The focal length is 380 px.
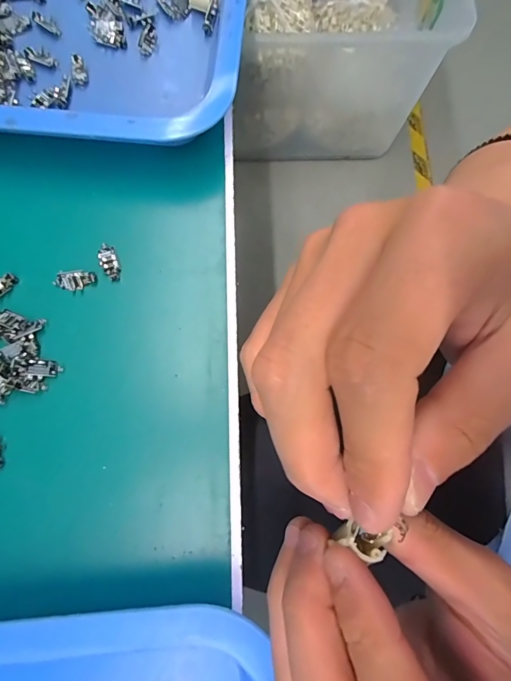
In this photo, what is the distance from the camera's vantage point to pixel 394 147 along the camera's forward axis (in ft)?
3.688

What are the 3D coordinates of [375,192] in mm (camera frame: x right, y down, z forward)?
(374, -462, 1167)

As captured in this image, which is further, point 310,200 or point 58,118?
point 310,200

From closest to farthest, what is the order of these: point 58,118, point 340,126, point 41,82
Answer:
point 58,118 < point 41,82 < point 340,126

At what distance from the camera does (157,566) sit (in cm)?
22.4

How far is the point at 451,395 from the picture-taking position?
0.105 metres

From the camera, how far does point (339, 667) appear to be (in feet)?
0.335

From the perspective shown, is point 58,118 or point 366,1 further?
point 366,1

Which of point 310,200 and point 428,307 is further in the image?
point 310,200

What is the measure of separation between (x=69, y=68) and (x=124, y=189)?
0.112 m

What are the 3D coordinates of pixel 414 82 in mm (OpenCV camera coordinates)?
(379, -615, 894)

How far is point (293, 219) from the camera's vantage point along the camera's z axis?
1126 mm

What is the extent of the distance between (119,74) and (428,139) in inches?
50.58

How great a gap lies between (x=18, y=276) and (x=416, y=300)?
0.860 feet

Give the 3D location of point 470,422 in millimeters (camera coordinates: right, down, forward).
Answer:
(57, 22, 100)

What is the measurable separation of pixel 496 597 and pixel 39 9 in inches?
18.07

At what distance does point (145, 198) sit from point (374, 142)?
1036mm

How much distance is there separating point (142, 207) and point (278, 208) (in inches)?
35.79

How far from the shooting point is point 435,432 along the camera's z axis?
101mm

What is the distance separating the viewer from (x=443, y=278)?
0.083 m

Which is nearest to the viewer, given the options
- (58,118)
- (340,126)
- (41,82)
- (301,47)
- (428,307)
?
(428,307)

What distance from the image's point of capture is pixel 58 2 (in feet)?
0.978

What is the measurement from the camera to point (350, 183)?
3.775 ft
